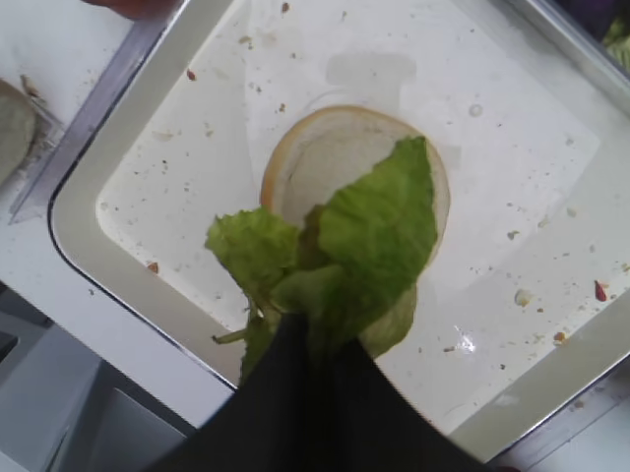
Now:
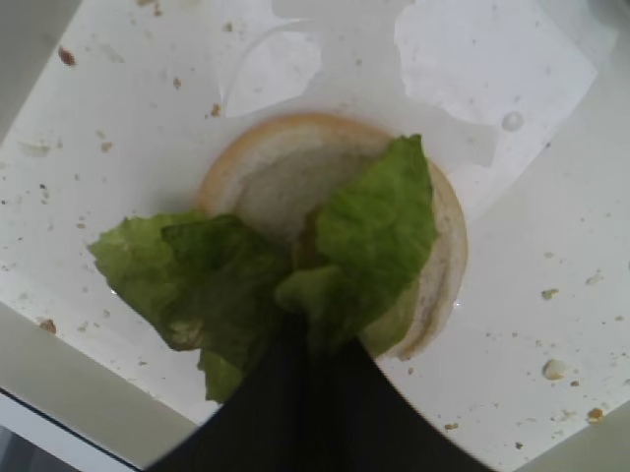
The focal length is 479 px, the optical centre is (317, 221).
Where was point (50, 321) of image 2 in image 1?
[155, 263]
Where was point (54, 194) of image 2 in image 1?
[171, 167]
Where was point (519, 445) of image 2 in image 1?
[503, 367]
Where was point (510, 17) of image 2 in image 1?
[468, 44]
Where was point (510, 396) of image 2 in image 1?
[492, 322]
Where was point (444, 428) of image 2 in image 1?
[443, 352]
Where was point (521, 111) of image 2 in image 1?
[481, 104]
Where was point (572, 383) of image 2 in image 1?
[538, 310]
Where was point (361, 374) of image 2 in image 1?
on the gripper
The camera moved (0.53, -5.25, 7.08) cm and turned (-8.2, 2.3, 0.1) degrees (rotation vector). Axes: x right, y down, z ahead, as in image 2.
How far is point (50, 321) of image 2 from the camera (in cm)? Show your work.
In image 1: (155, 263)
Lens distortion: small
With the camera's turn undone = (155, 263) rotated by (8.2, -2.3, -0.1) degrees = (134, 195)
Parallax in y = 195 - 321 = -126 px
Pixels from centre = 195 - 221 = -26 px
Depth = (focal length * move down - pixels from centre * move ahead) / parallax = (479 * (-5.25) - (-26) * 7.08) / (-126) = (-2514.75 - (-184.08)) / (-126) = -2330.67 / (-126) = 18.5 cm
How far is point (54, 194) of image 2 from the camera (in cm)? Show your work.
In image 1: (171, 167)
Lens distortion: small
With the camera's turn undone = (171, 167) rotated by (8.2, -2.3, -0.1) degrees = (145, 95)
Parallax in y = 95 - 194 = -99 px
Pixels from centre = 95 - 221 = -126 px
Depth = (focal length * move down - pixels from centre * move ahead) / parallax = (479 * (-5.25) - (-126) * 7.08) / (-99) = (-2514.75 - (-892.08)) / (-99) = -1622.67 / (-99) = 16.4 cm
